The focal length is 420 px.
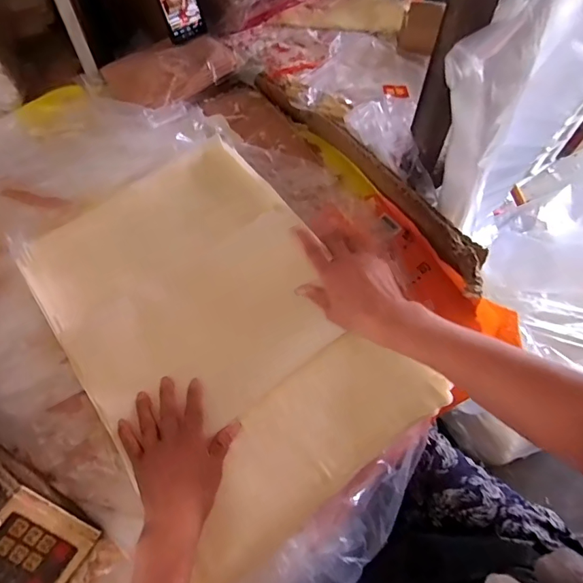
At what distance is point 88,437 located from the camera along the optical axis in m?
0.490

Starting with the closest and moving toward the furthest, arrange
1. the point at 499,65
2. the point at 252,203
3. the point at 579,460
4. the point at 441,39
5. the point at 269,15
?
the point at 579,460, the point at 499,65, the point at 441,39, the point at 252,203, the point at 269,15

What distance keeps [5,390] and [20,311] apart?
114 mm

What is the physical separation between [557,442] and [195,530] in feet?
1.022

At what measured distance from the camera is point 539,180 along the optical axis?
4.730 feet

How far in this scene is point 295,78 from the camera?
0.742 meters

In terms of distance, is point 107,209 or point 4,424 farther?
point 107,209

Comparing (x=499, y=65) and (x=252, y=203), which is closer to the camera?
(x=499, y=65)

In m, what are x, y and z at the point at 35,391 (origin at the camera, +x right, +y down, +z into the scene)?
(-0.319, 0.123, 0.510)

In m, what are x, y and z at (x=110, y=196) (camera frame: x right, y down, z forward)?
(-0.268, -0.140, 0.602)

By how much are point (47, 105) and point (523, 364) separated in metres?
0.854

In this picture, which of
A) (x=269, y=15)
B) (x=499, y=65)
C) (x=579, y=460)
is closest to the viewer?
(x=579, y=460)

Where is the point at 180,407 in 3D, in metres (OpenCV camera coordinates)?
(-0.127, 0.130, 0.475)

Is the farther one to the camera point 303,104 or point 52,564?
point 303,104

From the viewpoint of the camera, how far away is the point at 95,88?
75.8 centimetres

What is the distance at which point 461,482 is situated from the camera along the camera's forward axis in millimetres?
526

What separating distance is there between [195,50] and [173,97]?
0.409 feet

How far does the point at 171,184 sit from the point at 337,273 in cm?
31.8

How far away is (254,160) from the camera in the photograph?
65.9 centimetres

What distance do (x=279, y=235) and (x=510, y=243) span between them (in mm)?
541

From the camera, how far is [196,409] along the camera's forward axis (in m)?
0.467

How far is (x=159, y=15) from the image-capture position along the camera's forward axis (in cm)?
78.2

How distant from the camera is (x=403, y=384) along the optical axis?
0.473 m
